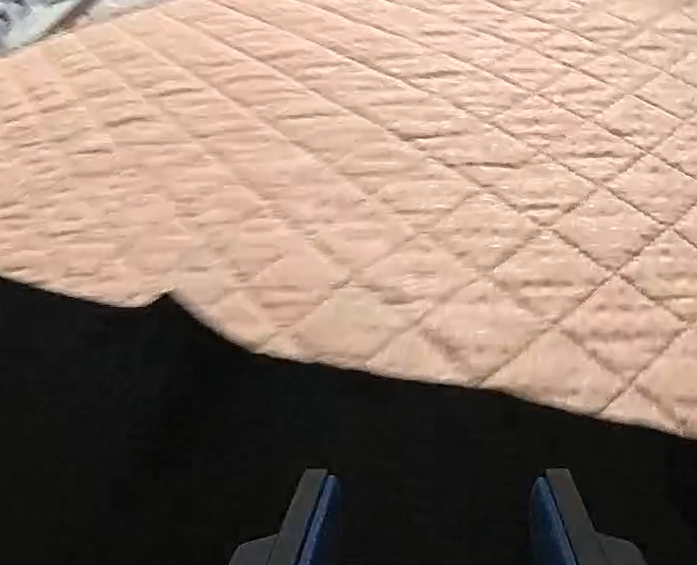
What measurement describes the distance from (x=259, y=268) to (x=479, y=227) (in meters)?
0.081

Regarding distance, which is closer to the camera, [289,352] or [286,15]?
[289,352]

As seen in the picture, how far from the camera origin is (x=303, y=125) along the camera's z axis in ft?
0.932

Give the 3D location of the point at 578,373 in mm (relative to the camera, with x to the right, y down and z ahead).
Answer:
(66, 26, 170)

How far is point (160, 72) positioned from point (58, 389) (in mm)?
225

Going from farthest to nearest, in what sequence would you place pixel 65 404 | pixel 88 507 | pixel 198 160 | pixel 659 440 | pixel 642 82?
pixel 198 160 → pixel 642 82 → pixel 65 404 → pixel 88 507 → pixel 659 440

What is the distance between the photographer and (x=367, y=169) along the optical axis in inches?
9.91

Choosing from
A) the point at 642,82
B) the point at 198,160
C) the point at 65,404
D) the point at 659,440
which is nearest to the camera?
the point at 659,440

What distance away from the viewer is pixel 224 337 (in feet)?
0.700

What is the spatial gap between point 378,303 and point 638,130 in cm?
13.0

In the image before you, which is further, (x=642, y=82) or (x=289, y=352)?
(x=642, y=82)

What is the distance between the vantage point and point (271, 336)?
8.19 inches

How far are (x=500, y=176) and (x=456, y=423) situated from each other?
0.341ft

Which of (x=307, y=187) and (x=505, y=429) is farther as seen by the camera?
(x=307, y=187)

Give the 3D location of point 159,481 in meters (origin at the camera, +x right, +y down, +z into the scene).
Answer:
(-0.061, 0.061, 0.183)

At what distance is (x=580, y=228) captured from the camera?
0.672ft

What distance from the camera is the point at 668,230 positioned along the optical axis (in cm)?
19.4

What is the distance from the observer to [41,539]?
7.05 inches

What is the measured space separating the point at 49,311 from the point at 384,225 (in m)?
0.148

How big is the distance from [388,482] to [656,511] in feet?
0.239

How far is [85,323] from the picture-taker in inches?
9.32

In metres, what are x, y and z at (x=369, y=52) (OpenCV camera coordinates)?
(0.009, -0.121, 0.315)

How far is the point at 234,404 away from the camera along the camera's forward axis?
0.636 feet
